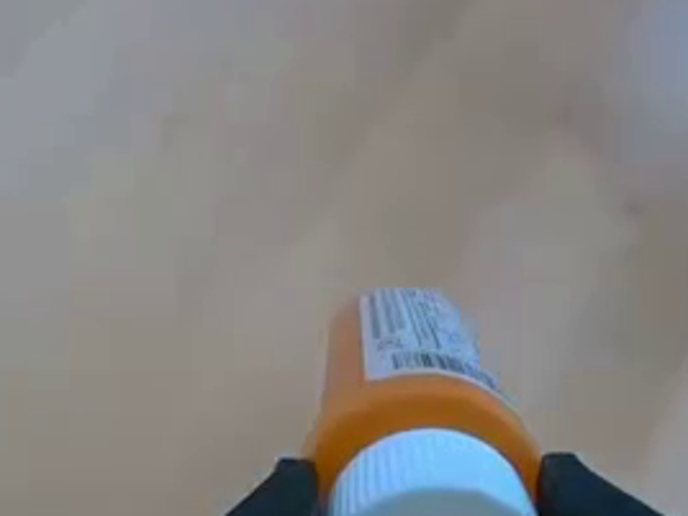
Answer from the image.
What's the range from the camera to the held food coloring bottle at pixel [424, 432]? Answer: approximately 9.6 centimetres
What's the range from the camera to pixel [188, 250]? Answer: approximately 24.9 centimetres
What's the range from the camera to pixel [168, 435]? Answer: approximately 23.3 centimetres
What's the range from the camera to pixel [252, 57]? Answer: approximately 27.3 centimetres
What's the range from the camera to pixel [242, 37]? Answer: approximately 27.4 centimetres
